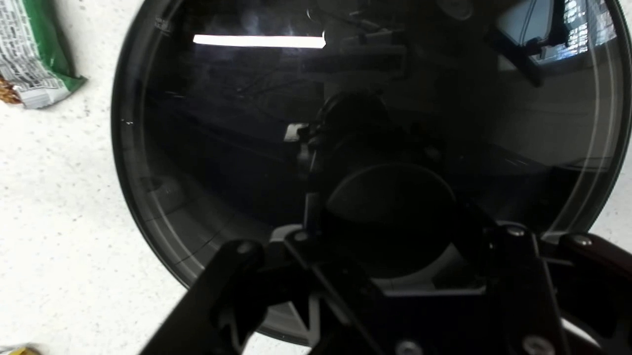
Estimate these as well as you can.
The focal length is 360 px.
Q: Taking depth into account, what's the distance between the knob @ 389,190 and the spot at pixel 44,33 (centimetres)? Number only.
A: 21.8
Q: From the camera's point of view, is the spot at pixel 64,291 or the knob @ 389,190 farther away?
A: spot at pixel 64,291
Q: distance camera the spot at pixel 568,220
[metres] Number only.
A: 0.228
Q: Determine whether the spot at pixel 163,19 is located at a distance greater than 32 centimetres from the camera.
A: No
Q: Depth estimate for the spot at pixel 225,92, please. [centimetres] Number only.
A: 23.4
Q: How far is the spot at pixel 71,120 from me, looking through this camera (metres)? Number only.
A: 0.251
